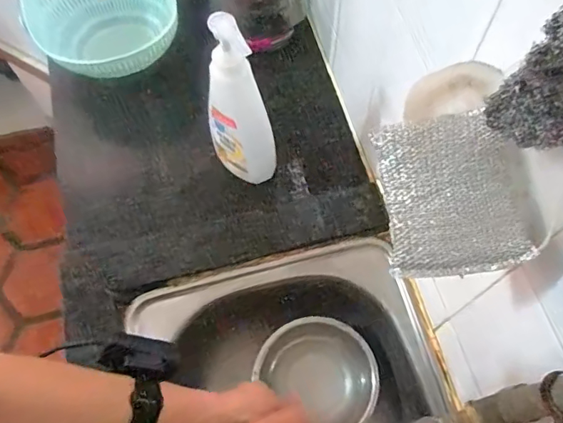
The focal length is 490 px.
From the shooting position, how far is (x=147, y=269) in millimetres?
685

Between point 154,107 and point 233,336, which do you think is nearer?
point 233,336

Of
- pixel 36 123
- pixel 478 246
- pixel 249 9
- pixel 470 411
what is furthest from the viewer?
pixel 36 123

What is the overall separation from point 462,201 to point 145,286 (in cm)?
47.4

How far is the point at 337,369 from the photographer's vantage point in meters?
0.804

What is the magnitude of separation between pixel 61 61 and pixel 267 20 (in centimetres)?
31.6

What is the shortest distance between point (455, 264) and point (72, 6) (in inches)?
31.33

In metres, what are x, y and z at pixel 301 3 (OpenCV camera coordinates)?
(0.032, -0.328, 0.776)

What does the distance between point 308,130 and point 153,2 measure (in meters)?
0.357

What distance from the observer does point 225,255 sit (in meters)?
0.691

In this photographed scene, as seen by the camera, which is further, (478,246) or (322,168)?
(322,168)

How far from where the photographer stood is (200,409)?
0.453 meters

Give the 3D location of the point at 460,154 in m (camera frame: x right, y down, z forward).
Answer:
(0.124, -0.039, 0.333)

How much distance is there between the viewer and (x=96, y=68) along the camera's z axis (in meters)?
0.746

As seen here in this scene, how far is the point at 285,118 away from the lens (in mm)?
797

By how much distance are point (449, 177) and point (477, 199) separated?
24 millimetres

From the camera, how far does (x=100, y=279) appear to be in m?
0.679

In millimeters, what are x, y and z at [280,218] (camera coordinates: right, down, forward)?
(0, 10, 712)

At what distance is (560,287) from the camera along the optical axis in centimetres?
33.7

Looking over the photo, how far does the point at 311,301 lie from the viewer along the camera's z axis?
2.390 feet

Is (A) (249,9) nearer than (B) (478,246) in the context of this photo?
No

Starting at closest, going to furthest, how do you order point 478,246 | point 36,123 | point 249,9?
point 478,246, point 249,9, point 36,123

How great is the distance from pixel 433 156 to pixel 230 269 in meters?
0.405
